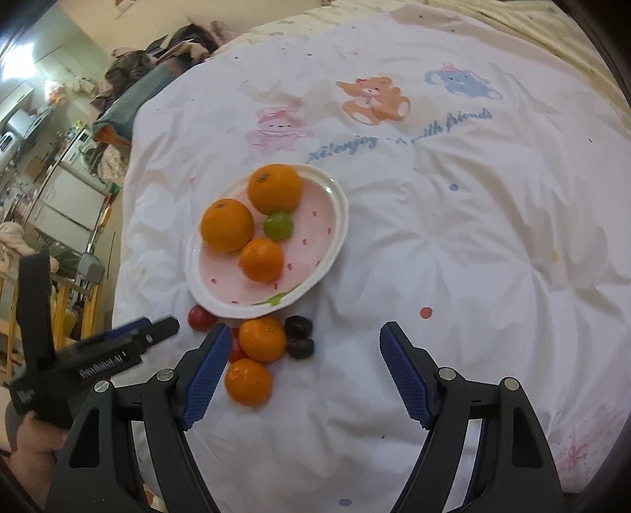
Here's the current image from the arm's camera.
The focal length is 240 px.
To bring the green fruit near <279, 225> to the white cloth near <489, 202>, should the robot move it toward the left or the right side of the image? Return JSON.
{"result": "right"}
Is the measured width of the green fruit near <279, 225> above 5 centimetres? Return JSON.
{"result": false}
